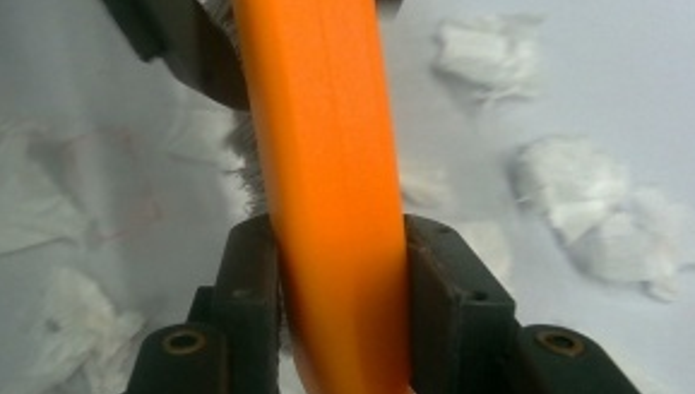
Need depth of the slim handle seen at (x=333, y=205) from the camera. (in m) A rough figure will do. Number only.
0.08

Need depth of the spot at pixel (x=20, y=301) from the camera. (in m) A rough figure will do. Number only.
0.17

Need depth of the spot at pixel (x=8, y=303) from the camera. (in m) A rough figure will do. Number only.
0.17

